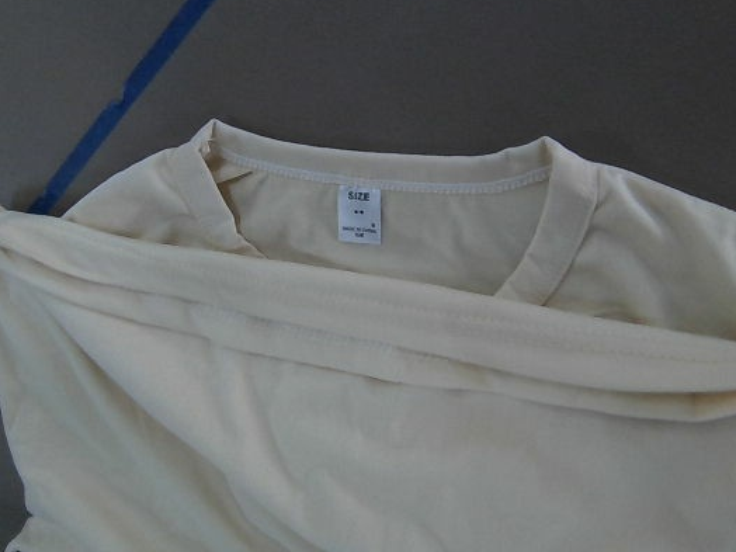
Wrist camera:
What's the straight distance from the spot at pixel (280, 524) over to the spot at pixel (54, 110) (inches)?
around 9 inches
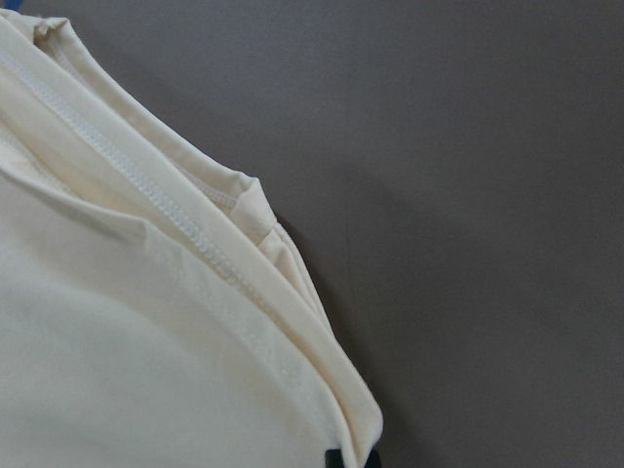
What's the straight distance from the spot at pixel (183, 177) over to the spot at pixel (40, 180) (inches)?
around 3 inches
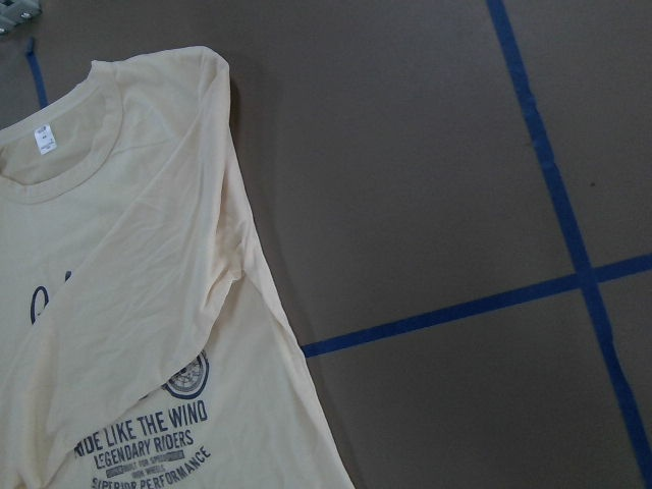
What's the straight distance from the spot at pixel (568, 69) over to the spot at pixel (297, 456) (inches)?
around 13 inches
